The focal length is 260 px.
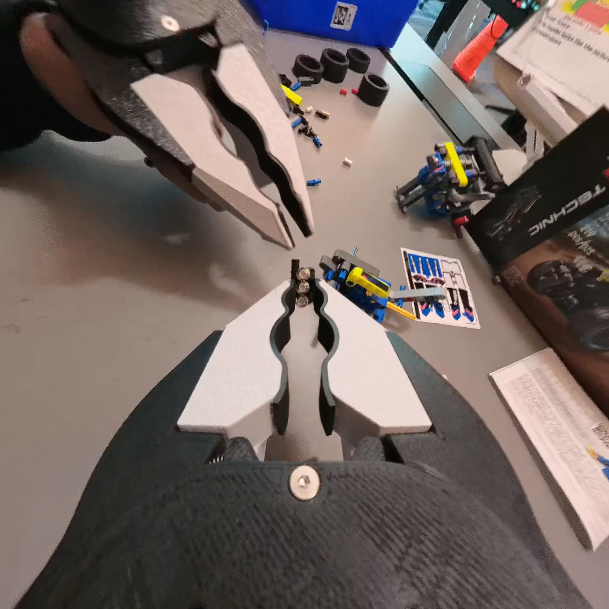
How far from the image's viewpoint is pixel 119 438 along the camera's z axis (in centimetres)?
6.0

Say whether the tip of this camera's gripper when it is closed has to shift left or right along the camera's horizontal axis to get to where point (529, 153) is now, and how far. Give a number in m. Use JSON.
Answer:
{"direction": "right", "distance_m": 0.353}

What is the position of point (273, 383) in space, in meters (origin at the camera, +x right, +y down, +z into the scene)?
(-0.009, 0.023, 0.074)

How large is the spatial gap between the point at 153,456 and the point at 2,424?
150mm

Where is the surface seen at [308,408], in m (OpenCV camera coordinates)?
(0.003, 0.074, 0.182)

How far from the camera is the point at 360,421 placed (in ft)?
0.217

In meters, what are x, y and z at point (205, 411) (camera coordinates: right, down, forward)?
(-0.026, 0.028, 0.067)

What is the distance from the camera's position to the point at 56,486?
0.131 metres

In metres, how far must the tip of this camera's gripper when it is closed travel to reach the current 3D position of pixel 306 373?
0.078

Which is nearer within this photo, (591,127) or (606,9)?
(591,127)

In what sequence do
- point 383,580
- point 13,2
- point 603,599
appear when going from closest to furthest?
1. point 383,580
2. point 13,2
3. point 603,599

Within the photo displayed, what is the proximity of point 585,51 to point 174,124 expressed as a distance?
436 millimetres

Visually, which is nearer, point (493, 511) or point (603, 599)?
point (493, 511)

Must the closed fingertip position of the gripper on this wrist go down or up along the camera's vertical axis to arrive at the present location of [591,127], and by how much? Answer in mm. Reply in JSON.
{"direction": "up", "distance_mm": 130}

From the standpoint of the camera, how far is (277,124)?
143mm

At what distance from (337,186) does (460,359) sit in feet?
0.725

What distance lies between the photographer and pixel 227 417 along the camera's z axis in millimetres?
65

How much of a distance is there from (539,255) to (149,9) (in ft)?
1.144

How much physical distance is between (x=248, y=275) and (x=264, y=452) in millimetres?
130

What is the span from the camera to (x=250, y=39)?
0.137 m

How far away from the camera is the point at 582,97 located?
275mm

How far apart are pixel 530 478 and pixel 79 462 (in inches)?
12.46

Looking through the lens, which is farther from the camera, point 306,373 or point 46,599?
point 306,373

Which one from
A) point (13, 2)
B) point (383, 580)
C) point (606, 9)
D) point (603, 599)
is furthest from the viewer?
point (606, 9)

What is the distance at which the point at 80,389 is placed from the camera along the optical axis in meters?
0.150

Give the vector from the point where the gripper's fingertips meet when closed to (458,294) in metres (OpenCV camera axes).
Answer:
(0.165, 0.003, 0.120)

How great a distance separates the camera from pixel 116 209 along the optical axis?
20.4 centimetres
